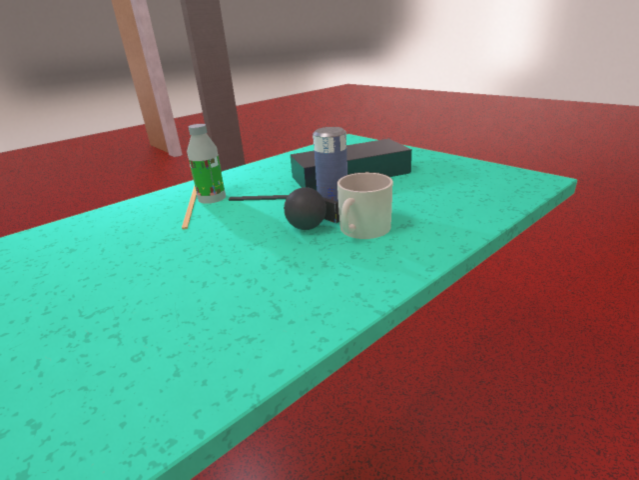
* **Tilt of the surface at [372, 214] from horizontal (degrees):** 89
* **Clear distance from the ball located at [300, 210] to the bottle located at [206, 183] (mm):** 183
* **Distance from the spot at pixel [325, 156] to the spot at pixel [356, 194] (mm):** 107
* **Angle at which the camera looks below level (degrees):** 28
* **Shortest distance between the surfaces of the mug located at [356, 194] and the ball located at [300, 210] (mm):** 20
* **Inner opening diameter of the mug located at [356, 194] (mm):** 75
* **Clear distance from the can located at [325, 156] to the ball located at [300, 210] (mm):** 27
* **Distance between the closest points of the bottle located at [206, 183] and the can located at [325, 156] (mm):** 194
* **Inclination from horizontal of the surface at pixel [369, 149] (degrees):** 0
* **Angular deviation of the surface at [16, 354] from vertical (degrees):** 90
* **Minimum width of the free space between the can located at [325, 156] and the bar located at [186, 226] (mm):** 222
